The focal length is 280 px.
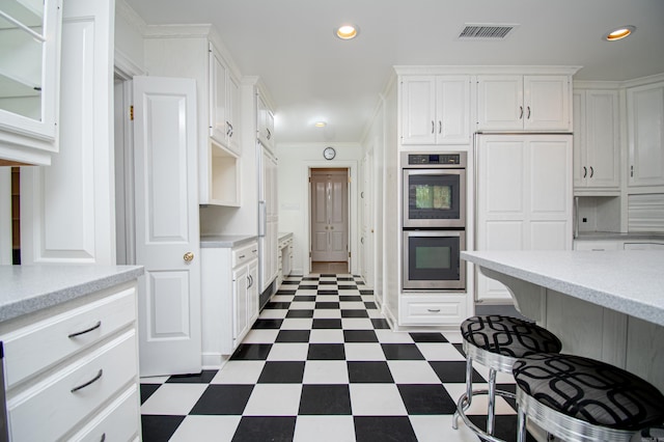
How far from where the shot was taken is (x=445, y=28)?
2.08 m

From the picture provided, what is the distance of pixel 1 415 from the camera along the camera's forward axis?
56 cm

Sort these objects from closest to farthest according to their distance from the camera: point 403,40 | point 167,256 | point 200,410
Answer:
point 200,410, point 167,256, point 403,40

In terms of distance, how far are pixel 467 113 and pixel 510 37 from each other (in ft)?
2.01

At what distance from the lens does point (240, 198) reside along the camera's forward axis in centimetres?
283

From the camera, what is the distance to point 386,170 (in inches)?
123

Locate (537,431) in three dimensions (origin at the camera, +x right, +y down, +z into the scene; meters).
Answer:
(1.01, 1.03, 1.38)

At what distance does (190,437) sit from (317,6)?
257 centimetres

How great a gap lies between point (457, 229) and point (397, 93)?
138cm

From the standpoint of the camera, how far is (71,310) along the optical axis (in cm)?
78

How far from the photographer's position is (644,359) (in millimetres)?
923

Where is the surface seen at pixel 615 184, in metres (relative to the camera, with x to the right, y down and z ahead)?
(2.98, -0.39, 2.94)

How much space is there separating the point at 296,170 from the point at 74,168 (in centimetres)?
424

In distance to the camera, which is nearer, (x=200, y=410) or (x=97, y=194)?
(x=97, y=194)

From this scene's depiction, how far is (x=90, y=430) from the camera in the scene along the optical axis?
83 cm

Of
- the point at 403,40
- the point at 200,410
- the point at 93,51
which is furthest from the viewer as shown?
the point at 403,40

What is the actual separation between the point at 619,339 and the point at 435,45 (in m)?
2.27

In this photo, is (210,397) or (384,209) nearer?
(210,397)

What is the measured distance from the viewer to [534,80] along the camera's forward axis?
8.55 ft

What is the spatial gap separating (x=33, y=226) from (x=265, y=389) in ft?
4.71

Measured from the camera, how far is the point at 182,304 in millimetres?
1891

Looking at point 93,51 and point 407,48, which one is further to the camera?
point 407,48

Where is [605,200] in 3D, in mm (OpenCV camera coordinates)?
(3054, -226, 3131)
